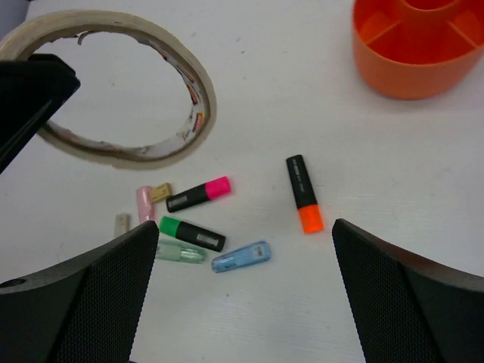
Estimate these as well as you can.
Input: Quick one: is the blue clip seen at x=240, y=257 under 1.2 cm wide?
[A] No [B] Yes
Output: [A] No
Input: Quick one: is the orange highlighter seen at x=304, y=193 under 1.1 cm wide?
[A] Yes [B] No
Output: [B] No
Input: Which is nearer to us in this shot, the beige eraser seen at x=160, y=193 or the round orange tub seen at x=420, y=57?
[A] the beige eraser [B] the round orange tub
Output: [B] the round orange tub
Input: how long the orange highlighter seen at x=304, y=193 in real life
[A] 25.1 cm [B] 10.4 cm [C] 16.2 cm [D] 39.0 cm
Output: [B] 10.4 cm
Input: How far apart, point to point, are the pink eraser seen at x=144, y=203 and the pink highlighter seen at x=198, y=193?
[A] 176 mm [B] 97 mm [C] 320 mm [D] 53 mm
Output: [B] 97 mm
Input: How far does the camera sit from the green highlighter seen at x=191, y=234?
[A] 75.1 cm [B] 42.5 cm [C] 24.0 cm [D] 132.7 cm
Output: [B] 42.5 cm
